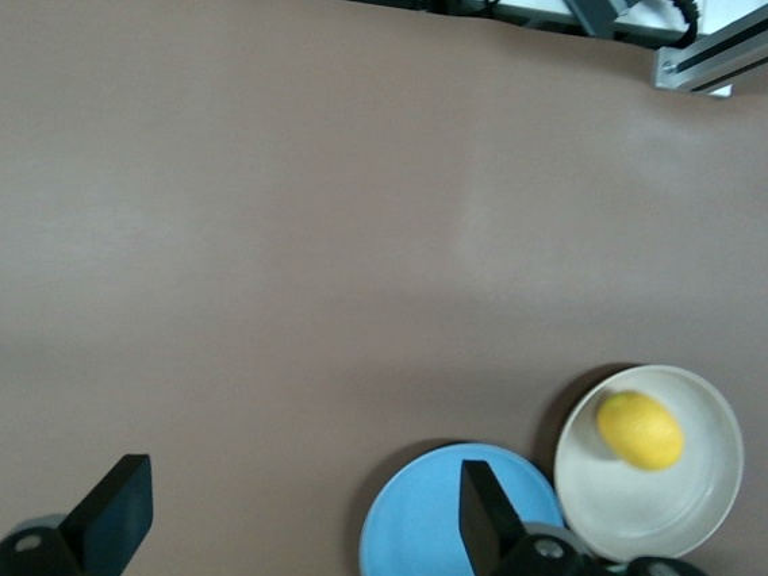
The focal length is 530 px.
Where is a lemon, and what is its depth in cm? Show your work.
Pixel: (638, 430)
Edge pixels: (616, 454), (663, 407)
Size in pixels = √((663 − 616)² + (454 − 407)²) = 66 px
Actual size ≈ 6.0 cm
Depth = focal length × actual size / size in pixels = 530 × 6.0 / 66 = 48.2 cm
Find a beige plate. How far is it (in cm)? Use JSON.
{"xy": [699, 499], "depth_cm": 53.4}
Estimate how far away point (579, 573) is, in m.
0.099
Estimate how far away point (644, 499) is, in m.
0.534
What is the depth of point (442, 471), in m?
0.508
